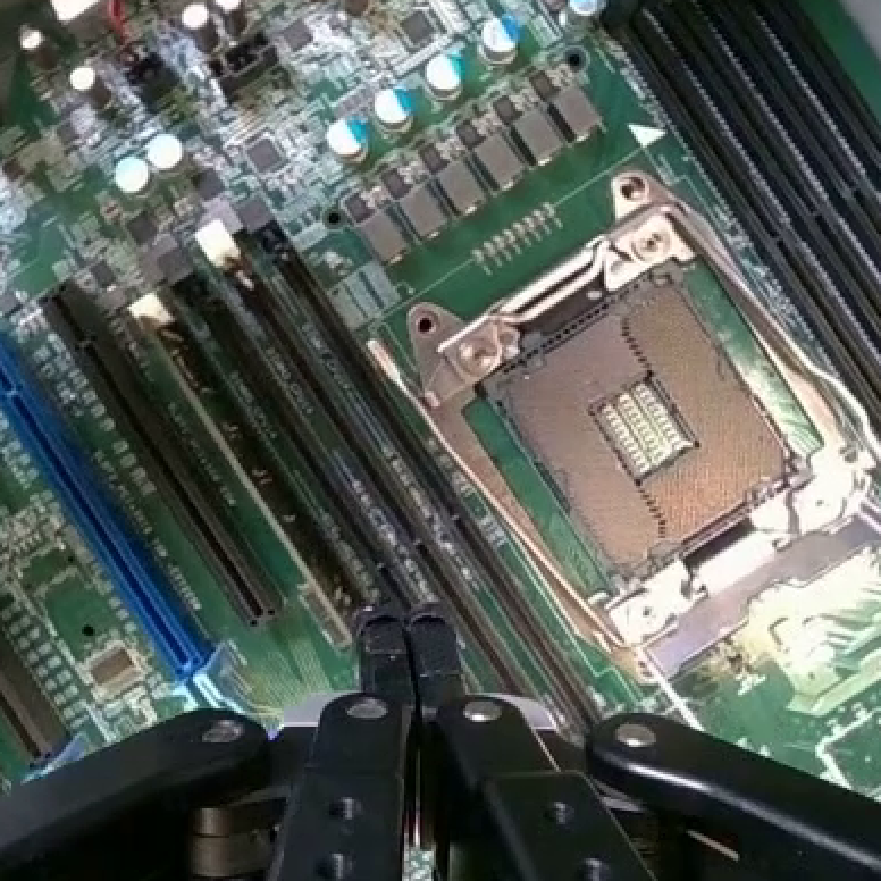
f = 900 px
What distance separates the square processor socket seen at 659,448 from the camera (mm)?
Its depth is about 205 mm.
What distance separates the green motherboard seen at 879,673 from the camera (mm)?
Its depth is about 204 mm.
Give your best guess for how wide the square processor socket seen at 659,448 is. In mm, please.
I'd say 49 mm.
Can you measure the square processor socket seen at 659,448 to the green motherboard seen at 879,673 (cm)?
~7.3 cm
